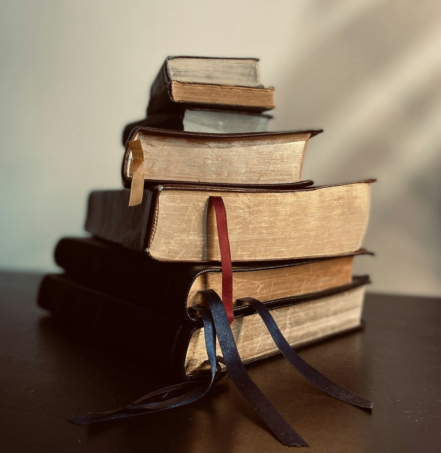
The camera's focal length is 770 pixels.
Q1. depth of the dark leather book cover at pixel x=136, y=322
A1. 0.558 meters

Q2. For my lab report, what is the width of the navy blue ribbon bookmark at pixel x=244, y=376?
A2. 0.010 meters

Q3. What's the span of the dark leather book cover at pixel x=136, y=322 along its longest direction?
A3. 0.242 meters

